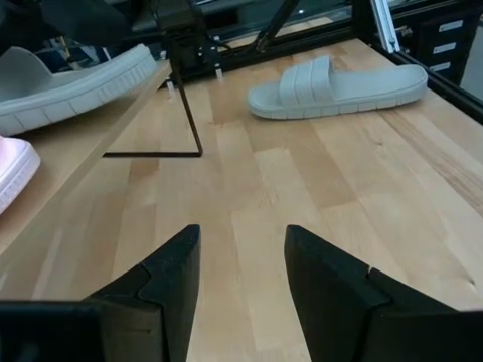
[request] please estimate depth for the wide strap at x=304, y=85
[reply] Roughly 459mm.
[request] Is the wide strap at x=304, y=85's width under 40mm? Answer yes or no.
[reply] No.
